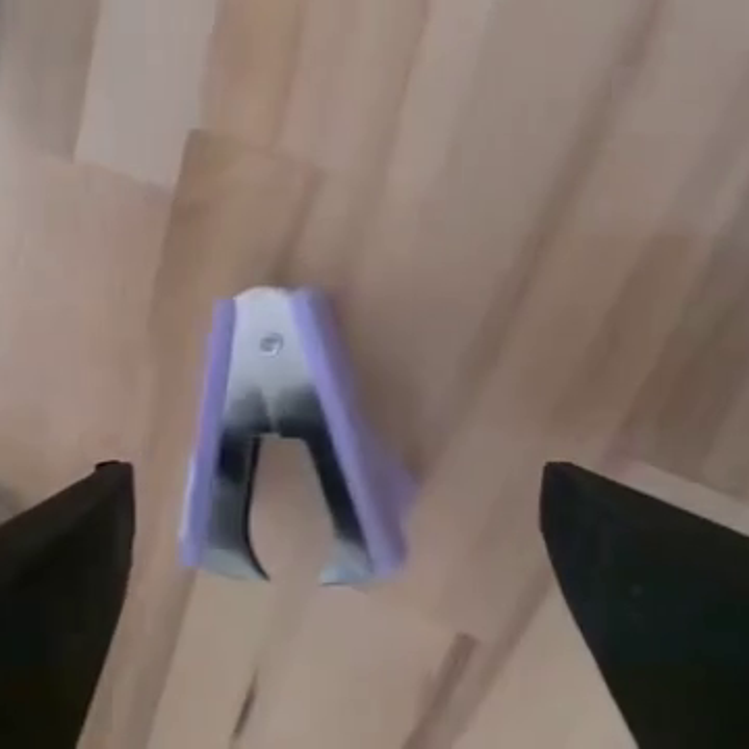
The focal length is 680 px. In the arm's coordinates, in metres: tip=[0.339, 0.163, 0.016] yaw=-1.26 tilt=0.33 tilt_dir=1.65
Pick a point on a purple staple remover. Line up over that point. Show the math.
Purple staple remover: at (275, 394)
Going straight down, the gripper lands at: (360, 473)
Offset right in the image ≈ -0.017 m
Offset up in the image ≈ 0.013 m
Image right, in the arm's axes = (cos(yaw), sin(yaw)) = (cos(-1.26), sin(-1.26)) = (0.306, -0.952)
Image up, in the arm's axes = (-sin(yaw), cos(yaw)) = (0.952, 0.306)
Move = offset right · image right + offset up · image up = -0.017 · (0.306, -0.952) + 0.013 · (0.952, 0.306) = (0.007, 0.020) m
Goal = tip + move = (0.339, 0.163) + (0.007, 0.020) = (0.346, 0.183) m
Length of the move = √(0.007² + 0.020²) = 0.021 m
Lined up before the move (within 0.02 m)? 0.021 ≥ 0.02, so no
